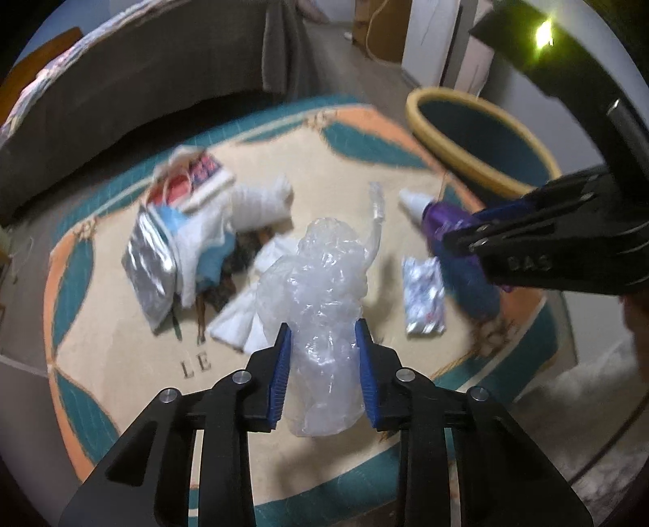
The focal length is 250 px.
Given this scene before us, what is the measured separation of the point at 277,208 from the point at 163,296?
113 mm

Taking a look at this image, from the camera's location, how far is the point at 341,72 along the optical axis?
0.914 m

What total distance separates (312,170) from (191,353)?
0.644 ft

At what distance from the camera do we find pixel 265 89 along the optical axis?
46.7 centimetres

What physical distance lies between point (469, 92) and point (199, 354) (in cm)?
115.4

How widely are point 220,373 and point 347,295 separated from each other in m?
0.105

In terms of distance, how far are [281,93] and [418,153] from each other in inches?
17.58

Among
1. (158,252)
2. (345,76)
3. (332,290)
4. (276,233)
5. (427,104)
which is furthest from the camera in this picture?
(345,76)

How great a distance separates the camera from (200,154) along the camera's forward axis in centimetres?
21.6

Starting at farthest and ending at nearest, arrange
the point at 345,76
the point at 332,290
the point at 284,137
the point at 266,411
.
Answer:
the point at 345,76
the point at 284,137
the point at 332,290
the point at 266,411

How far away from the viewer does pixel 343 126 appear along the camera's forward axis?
26.5 centimetres

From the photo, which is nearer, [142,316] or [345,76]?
[142,316]

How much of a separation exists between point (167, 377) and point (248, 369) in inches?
4.59

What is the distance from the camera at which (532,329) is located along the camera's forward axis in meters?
0.152

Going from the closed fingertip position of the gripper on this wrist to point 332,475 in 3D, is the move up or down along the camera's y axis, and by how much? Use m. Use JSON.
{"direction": "down", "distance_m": 0.096}

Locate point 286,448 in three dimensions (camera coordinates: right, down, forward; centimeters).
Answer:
(-2.4, 11.4, 12.7)

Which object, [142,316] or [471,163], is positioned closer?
[142,316]

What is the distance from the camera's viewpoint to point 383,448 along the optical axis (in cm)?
12.6

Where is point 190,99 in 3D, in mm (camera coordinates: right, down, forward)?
(-361, -454, 487)

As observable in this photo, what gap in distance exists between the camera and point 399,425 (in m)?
0.063

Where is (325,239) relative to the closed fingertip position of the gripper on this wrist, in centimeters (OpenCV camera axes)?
(0.0, -5.1, 1.3)

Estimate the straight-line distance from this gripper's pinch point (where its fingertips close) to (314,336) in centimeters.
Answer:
1.5

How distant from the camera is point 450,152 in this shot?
0.216 m

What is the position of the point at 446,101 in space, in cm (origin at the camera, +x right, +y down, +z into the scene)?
(20.4, -27.8, 31.3)

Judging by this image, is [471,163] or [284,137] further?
[284,137]

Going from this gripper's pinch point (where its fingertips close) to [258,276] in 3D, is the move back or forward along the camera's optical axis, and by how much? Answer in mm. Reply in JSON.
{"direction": "forward", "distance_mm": 55}

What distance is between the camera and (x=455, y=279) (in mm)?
177
